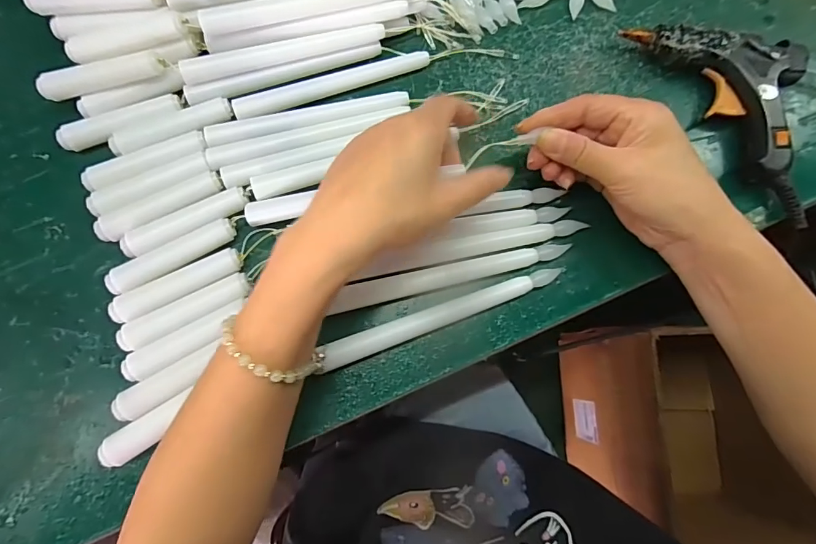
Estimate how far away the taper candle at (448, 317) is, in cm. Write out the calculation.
Endpoints: (323, 360), (559, 275)
Actual size ≈ 16.6 cm
Size in pixels = √((559 − 323)² + (360 − 275)²) = 251 px
Focal length ≈ 440 px
Distance = focal length × actual size ÷ size in pixels = 440 × 16.6 ÷ 251 = 29.1 cm
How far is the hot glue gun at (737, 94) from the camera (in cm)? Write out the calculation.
Endpoints: (622, 29), (804, 228)
Actual size ≈ 18.9 cm
Size in pixels = √((804 − 622)² + (228 − 29)²) = 270 px
Distance = focal length × actual size ÷ size in pixels = 440 × 18.9 ÷ 270 = 30.8 cm
